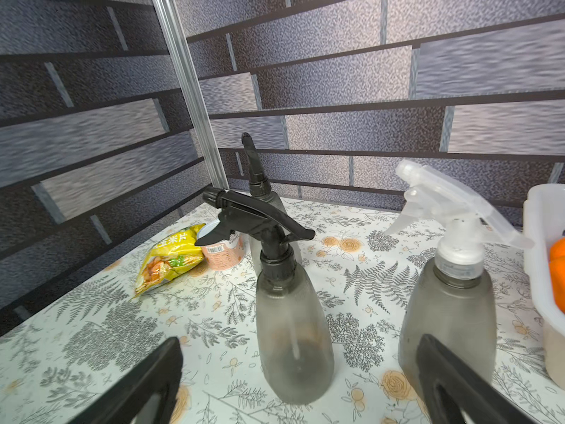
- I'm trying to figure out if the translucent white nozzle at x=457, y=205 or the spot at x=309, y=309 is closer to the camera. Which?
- The translucent white nozzle at x=457, y=205, by the look of it.
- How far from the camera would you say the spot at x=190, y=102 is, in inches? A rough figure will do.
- Its depth is about 27 in.
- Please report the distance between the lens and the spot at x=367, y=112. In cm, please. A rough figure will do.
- The camera is 49 cm from the spot at x=367, y=112.
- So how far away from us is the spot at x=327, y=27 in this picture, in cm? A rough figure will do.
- Depth: 46 cm.
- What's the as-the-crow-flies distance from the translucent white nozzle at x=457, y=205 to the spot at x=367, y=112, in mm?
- I get 391 mm.
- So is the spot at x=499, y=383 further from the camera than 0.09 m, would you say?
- Yes.
